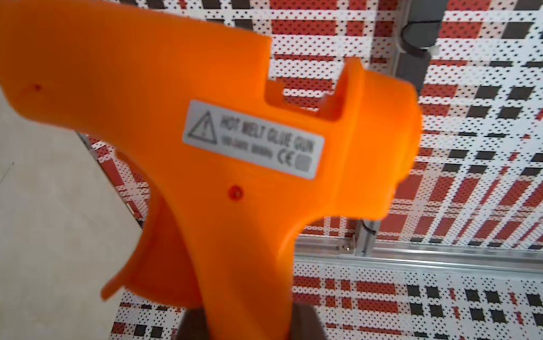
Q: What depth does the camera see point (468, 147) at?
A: Somewhere near 50.4cm.
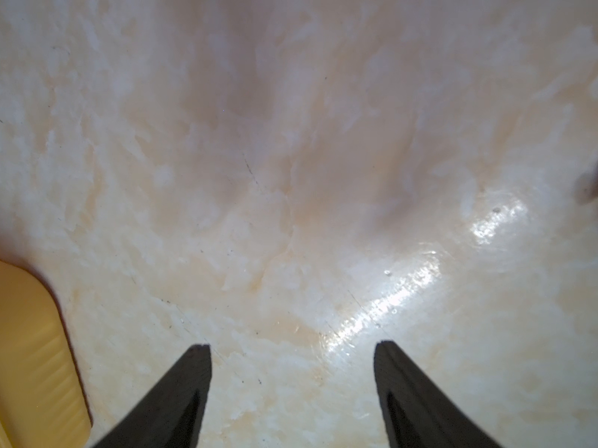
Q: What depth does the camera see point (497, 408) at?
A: Somewhere near 14.7cm.
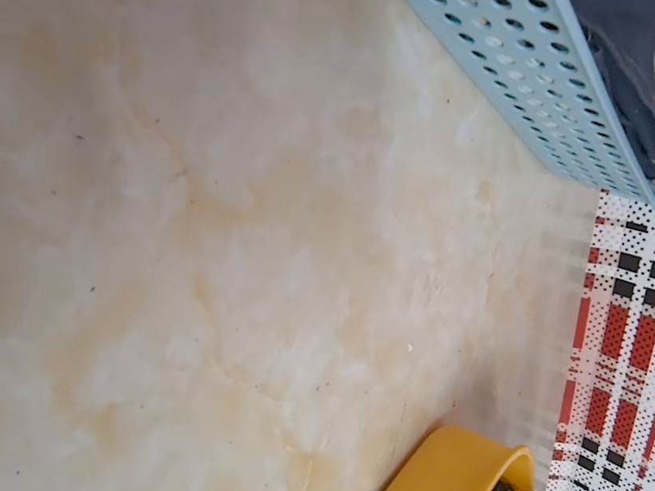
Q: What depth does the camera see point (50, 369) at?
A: Somewhere near 17.9cm.
